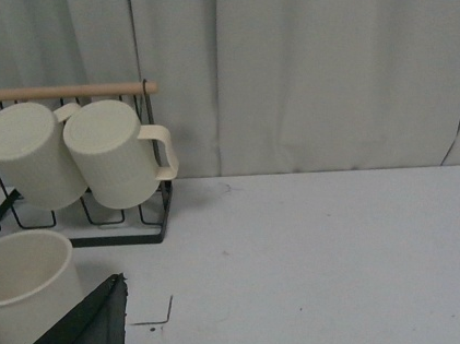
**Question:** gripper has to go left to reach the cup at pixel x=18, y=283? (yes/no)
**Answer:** yes

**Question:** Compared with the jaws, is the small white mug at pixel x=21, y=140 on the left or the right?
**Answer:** left

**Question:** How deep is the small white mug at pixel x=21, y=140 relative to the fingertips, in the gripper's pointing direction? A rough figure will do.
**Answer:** 301 millimetres

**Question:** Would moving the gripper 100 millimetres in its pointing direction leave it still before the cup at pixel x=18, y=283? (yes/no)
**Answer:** yes

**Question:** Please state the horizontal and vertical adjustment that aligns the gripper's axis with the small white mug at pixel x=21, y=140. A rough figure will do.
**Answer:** left: 229 millimetres; down: 106 millimetres

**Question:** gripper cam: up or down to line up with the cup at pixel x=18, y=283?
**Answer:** down

